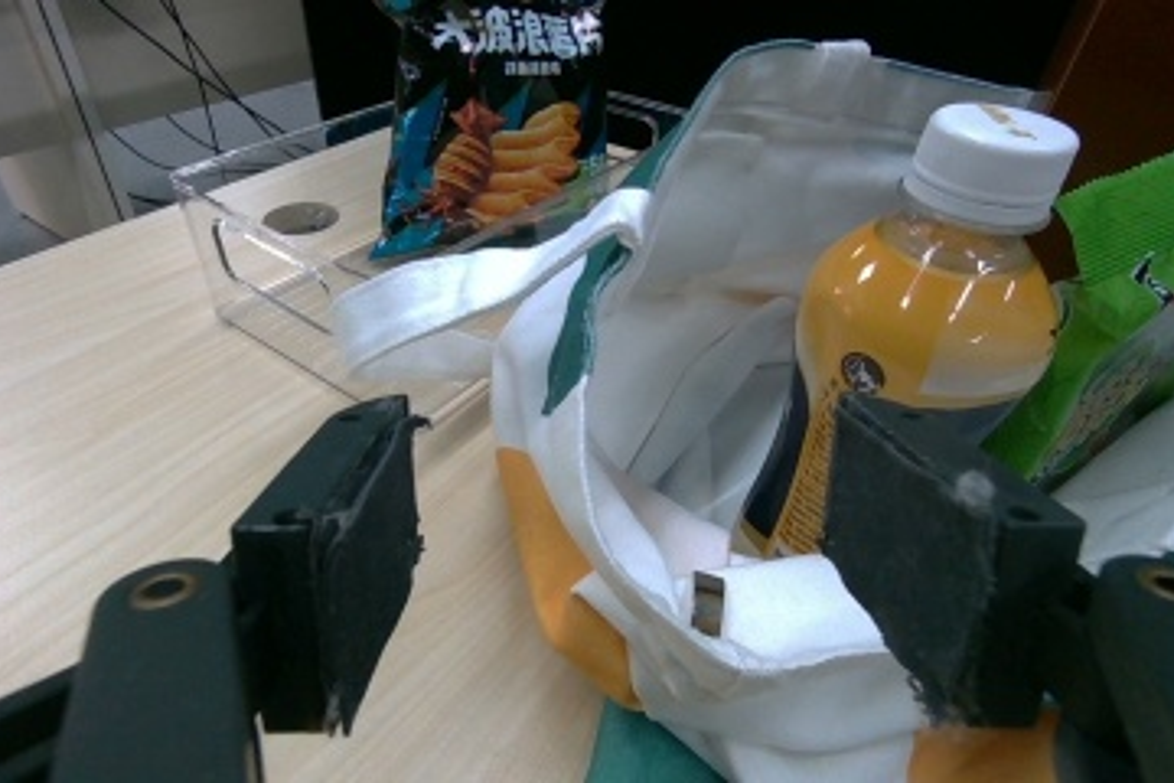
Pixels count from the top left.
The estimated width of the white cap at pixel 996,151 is 2.9 cm.
